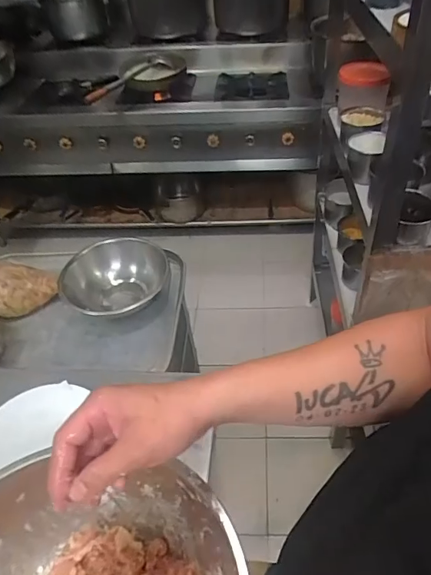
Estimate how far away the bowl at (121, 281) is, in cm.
86.4
